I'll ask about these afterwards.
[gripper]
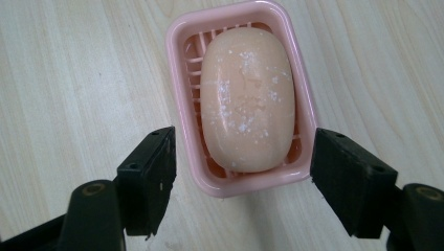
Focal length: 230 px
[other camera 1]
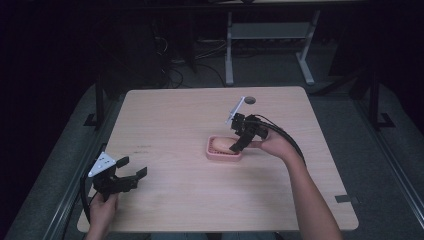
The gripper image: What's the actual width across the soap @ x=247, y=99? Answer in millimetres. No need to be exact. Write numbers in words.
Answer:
Fifty-eight millimetres
